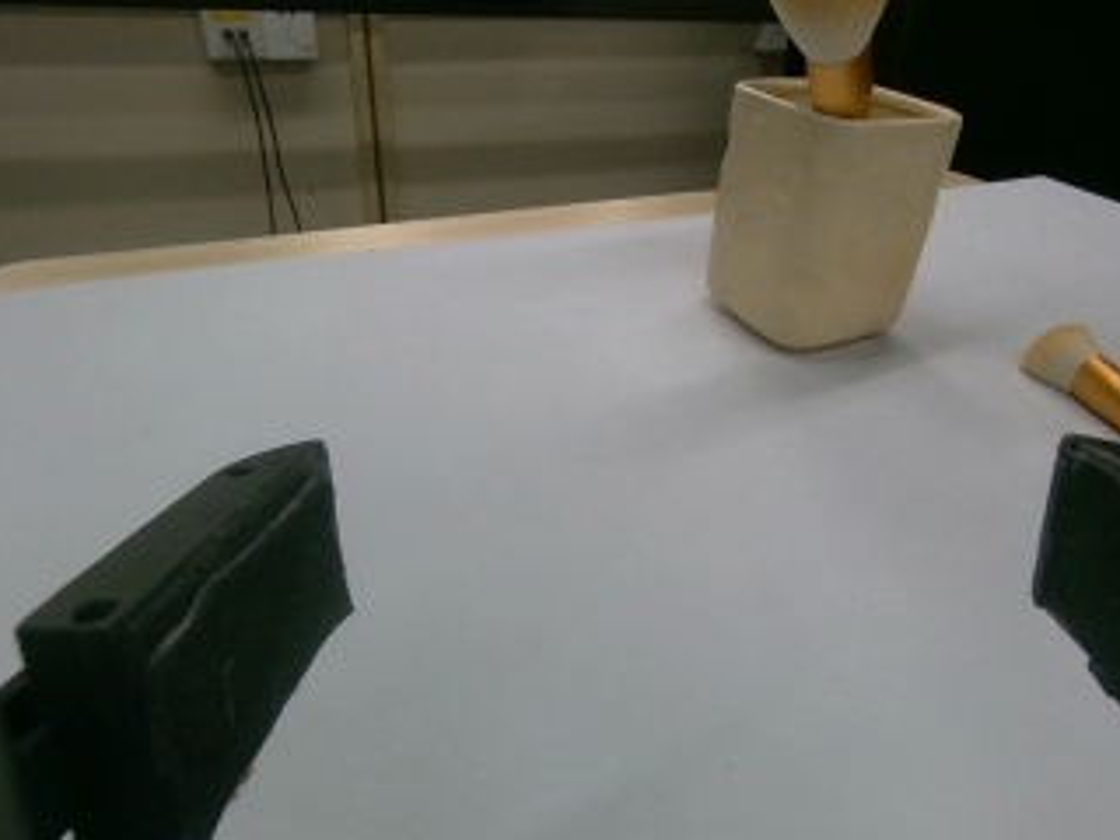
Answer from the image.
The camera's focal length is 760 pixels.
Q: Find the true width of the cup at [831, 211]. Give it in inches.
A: 3.8 inches
